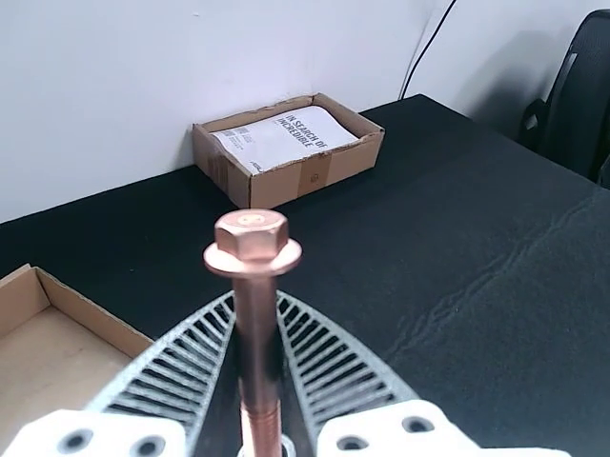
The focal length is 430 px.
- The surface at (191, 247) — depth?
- Approximately 48.1 cm.
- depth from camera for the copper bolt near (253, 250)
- Approximately 9.6 cm.
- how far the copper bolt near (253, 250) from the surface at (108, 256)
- Approximately 40.6 cm.
